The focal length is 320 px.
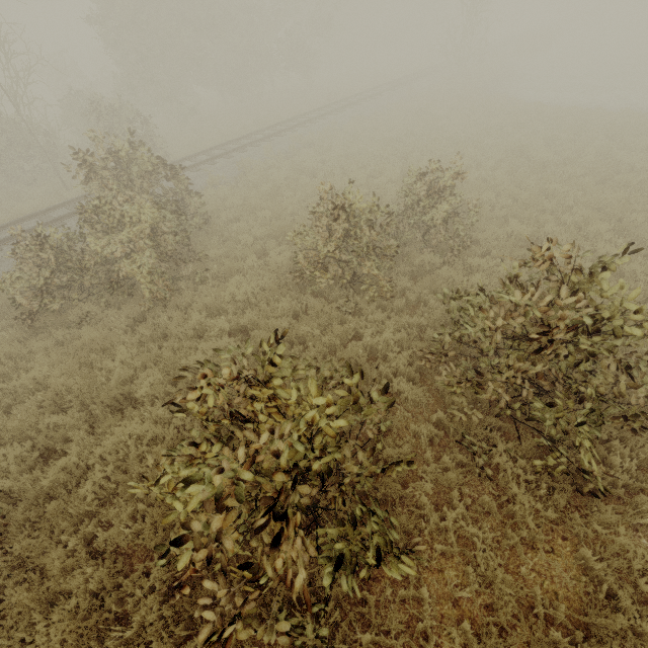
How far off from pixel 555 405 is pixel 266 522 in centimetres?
321

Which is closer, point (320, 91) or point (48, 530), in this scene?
point (48, 530)

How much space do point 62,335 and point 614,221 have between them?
1531 cm

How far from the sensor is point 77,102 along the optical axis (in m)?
21.2

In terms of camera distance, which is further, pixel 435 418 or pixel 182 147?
pixel 182 147

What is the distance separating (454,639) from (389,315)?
5.43 meters

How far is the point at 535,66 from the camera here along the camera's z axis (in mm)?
31406

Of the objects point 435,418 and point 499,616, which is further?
point 435,418

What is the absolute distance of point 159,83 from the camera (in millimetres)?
20969

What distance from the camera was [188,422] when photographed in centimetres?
609

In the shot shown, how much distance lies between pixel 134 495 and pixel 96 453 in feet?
3.08

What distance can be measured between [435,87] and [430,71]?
5574 millimetres

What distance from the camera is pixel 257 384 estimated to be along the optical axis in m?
3.43

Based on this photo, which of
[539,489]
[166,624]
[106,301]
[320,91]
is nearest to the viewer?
[166,624]

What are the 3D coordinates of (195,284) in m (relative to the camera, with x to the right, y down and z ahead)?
(-3.68, -1.15, 9.30)

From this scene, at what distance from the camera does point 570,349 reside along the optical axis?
3.70m

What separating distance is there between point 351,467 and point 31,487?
5549 millimetres

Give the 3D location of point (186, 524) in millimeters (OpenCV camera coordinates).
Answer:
(-1183, 1733, 2793)

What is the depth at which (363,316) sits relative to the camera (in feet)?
25.6

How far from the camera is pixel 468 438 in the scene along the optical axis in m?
4.93

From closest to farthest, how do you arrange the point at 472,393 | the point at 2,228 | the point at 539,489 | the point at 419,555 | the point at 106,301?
the point at 419,555 → the point at 539,489 → the point at 472,393 → the point at 106,301 → the point at 2,228

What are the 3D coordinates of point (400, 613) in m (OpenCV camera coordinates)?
(0.92, 3.49, 3.91)
